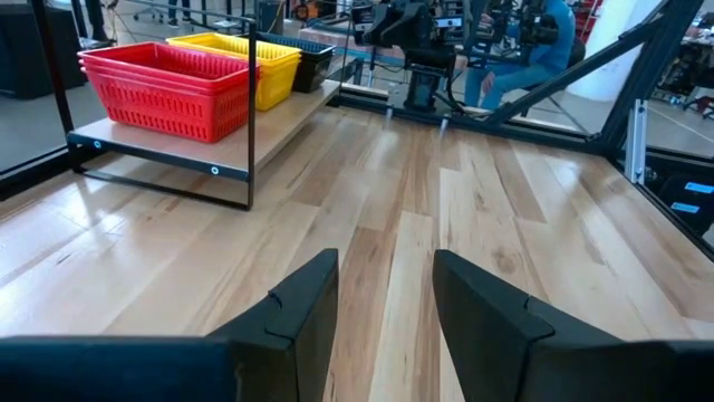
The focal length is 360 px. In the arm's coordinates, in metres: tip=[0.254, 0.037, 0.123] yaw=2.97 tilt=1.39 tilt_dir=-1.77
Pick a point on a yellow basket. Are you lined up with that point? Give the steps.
Yellow basket: at (276, 82)
Spot straight below the gripper: below the picture
Gap right in the picture ~ -0.118 m
Gap up in the picture ~ 0.417 m
Picture right, in the arm's axes = (cos(yaw), sin(yaw)) = (cos(2.97), sin(2.97)) = (-0.985, 0.171)
Picture up, in the arm's axes = (-sin(yaw), cos(yaw)) = (-0.171, -0.985)
Move = gap right * picture right + gap up * picture up = -0.118 * (-0.985, 0.171) + 0.417 * (-0.171, -0.985) = (0.045, -0.431) m
New position = tip + move = (0.254, 0.037) + (0.045, -0.431) = (0.299, -0.394) m
Length of the move = sqrt(0.045**2 + (-0.431)**2) = 0.433 m
Lined up (within 0.02 m)? 0.433 >= 0.02, so no
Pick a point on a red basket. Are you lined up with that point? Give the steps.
Red basket: at (172, 89)
Spot straight below the gripper: below the picture
Gap right in the picture ~ -0.189 m
Gap up in the picture ~ 0.270 m
Picture right, in the arm's axes = (cos(yaw), sin(yaw)) = (cos(2.97), sin(2.97)) = (-0.985, 0.171)
Picture up, in the arm's axes = (-sin(yaw), cos(yaw)) = (-0.171, -0.985)
Move = gap right * picture right + gap up * picture up = -0.189 * (-0.985, 0.171) + 0.270 * (-0.171, -0.985) = (0.140, -0.298) m
New position = tip + move = (0.254, 0.037) + (0.140, -0.298) = (0.394, -0.261) m
Length of the move = sqrt(0.140**2 + (-0.298)**2) = 0.329 m
Lined up (within 0.02 m)? 0.329 >= 0.02, so no
